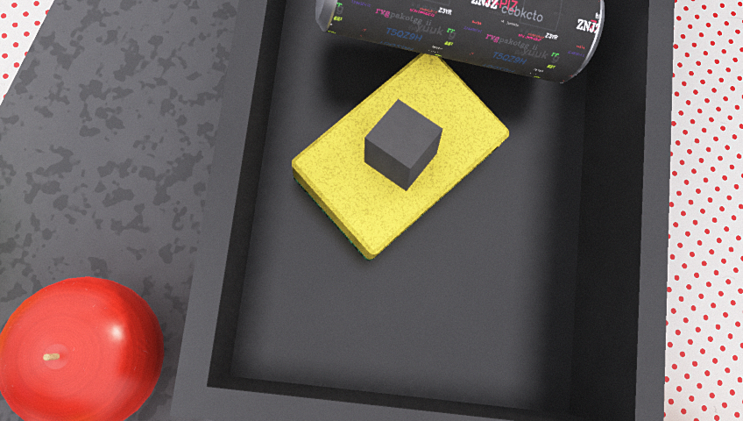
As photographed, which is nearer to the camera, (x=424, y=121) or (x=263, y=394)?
(x=263, y=394)

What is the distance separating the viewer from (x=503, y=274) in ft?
1.16

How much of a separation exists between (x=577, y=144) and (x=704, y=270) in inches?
3.88

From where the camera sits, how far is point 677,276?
14.37 inches

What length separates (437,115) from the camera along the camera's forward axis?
334 millimetres

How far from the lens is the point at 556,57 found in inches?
12.59

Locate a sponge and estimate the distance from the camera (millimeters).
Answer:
(371, 193), 324 millimeters

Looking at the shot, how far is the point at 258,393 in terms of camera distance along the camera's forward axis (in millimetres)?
263

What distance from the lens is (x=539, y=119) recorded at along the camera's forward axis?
0.37 meters

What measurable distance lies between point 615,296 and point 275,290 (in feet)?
0.55

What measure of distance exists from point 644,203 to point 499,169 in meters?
0.09

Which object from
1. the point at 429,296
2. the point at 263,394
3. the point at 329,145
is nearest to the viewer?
the point at 263,394

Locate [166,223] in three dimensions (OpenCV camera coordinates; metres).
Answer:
(-0.107, 0.007, 0.347)

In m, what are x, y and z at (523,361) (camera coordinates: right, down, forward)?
(0.080, 0.079, 0.345)

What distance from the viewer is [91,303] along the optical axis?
281 mm

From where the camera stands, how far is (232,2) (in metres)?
0.37

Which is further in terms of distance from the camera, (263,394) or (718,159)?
(718,159)

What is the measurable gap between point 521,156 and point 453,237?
0.06 metres
